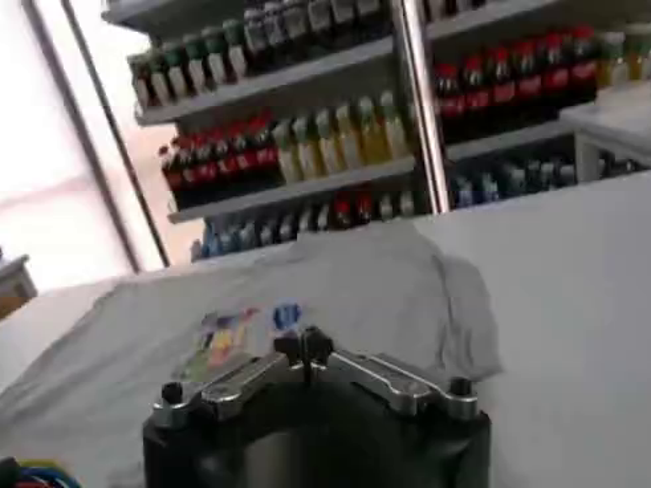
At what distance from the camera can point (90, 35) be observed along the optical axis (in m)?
1.995

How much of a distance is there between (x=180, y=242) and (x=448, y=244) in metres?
1.976

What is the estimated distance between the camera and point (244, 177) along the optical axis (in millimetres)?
1527

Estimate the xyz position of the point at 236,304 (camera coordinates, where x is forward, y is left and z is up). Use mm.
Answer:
(585, 121, -81)

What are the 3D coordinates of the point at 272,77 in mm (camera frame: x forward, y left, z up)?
(1387, 171, 525)

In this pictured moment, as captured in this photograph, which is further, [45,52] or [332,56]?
[45,52]

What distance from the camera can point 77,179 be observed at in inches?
89.30

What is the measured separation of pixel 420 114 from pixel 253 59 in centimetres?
57.1

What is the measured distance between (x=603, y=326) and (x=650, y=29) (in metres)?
1.245

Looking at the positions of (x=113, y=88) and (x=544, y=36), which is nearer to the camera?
(x=544, y=36)

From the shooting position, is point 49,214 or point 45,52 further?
point 49,214

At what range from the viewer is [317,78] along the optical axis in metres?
1.648

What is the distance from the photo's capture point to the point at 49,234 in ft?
7.891

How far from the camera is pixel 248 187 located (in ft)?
5.013

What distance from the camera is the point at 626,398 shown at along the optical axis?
0.306 metres

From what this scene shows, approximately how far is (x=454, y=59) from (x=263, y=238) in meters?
0.887

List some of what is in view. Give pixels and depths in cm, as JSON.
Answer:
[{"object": "shirt", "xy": [300, 299], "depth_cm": 55.8}]

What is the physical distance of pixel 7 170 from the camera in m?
2.303
